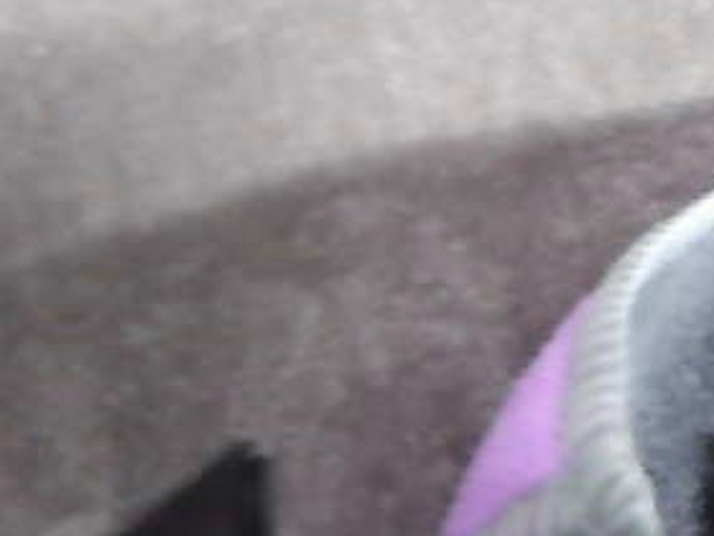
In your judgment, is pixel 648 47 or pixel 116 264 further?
pixel 648 47

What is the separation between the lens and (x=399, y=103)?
14.0 cm

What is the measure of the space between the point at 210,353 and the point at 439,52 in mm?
46

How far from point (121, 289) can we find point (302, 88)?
0.031 metres

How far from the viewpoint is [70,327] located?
4.95 inches

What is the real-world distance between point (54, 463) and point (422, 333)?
43mm

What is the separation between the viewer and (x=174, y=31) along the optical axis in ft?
0.427

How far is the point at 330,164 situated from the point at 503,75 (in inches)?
1.05

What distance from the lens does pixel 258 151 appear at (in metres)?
0.133

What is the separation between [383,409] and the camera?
0.455 feet

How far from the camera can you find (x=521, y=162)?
0.481ft

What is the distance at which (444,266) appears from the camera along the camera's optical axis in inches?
5.59

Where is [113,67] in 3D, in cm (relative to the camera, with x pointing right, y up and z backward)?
(-2.6, 2.2, -12.8)

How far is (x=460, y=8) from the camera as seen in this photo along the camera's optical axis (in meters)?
0.143

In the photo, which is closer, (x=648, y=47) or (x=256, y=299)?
(x=256, y=299)

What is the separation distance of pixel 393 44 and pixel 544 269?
0.035 meters

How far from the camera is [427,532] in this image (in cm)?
14.0

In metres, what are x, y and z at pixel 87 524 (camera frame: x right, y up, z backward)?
(-0.028, -0.026, -0.126)

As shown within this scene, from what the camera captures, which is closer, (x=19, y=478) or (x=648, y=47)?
(x=19, y=478)

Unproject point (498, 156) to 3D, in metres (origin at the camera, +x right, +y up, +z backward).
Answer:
(0.018, 0.014, -0.145)

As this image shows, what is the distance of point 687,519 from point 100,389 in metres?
0.079
